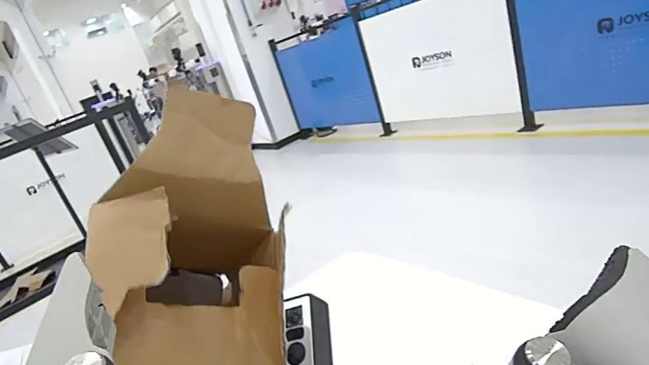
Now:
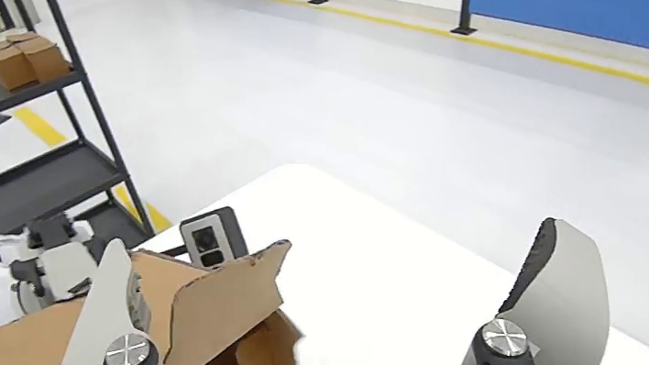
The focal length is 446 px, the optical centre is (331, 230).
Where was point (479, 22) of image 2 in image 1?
[546, 117]
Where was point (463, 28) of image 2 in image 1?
[529, 126]
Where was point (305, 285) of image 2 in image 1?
[356, 348]
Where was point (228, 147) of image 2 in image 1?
[317, 270]
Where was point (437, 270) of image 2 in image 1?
[479, 317]
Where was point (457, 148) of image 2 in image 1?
[536, 234]
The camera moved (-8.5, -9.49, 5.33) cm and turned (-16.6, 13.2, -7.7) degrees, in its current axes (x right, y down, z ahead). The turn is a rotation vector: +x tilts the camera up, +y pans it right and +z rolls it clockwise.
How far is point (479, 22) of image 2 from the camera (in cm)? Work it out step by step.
In image 1: (546, 117)
Lens distortion: too large to triangulate
Estimated depth ≈ 293.9 cm
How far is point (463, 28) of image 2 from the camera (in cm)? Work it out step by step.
In image 1: (529, 126)
Lens distortion: too large to triangulate
Estimated depth ≈ 295.6 cm
